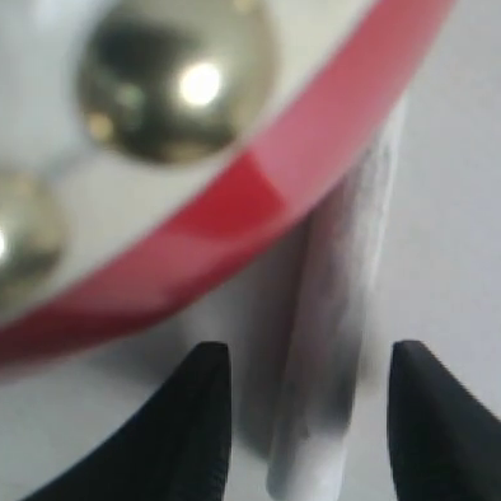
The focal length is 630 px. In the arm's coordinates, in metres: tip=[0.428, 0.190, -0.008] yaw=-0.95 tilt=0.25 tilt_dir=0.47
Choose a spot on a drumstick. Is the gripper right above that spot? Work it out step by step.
Drumstick: pixel (309, 449)
Where the gripper would land: (312, 382)
Gap right in the picture ≈ -0.001 m
Gap up in the picture ≈ -0.013 m
Picture right, in the arm's axes = (cos(yaw), sin(yaw)) = (cos(-0.95), sin(-0.95)) = (0.582, -0.813)
Picture up, in the arm's axes = (-sin(yaw), cos(yaw)) = (0.813, 0.582)
Move = gap right × picture right + gap up × picture up = -0.001 × (0.582, -0.813) + (-0.013) × (0.813, 0.582) = (-0.011, -0.007) m
Target = tip + move = (0.428, 0.190) + (-0.011, -0.007) = (0.417, 0.183) m
Distance to move = √((-0.011)² + (-0.007)²) = 0.013 m
Lined up (within 0.02 m)? 0.013 < 0.02, so yes
